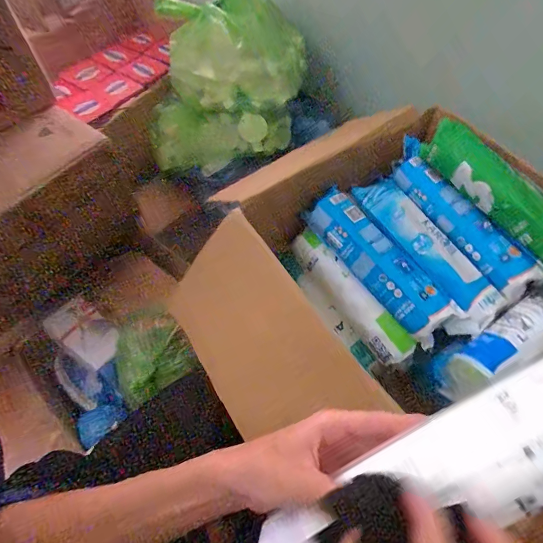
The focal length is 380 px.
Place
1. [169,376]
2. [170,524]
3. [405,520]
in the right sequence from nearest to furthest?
[405,520]
[170,524]
[169,376]

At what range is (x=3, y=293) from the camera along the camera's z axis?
787 millimetres

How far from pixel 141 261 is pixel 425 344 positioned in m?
0.638

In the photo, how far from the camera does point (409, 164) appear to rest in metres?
0.590

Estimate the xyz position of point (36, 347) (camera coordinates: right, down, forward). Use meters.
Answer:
(-0.502, 0.161, 0.846)

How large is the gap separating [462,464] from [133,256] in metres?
0.787

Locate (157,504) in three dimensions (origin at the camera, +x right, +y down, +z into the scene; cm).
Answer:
(-8.9, 18.1, 30.9)

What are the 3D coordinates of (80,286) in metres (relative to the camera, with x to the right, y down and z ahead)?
(-0.410, 0.031, 0.840)

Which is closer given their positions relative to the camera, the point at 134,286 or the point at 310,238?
the point at 310,238

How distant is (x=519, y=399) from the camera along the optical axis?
0.731 ft

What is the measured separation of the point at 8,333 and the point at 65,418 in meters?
0.221

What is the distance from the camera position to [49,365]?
859mm

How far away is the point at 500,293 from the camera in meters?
0.509

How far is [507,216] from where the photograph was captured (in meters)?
0.510

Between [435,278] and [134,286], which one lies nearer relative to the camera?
[435,278]

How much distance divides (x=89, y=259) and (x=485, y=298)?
750 mm

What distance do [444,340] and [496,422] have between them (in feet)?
1.029

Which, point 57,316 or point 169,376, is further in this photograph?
point 57,316

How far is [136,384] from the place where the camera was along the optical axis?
0.710 m

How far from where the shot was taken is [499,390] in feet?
0.761

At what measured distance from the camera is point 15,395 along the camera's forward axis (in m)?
0.844

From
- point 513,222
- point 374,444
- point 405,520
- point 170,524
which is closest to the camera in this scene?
point 405,520

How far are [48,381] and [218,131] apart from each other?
0.678 metres
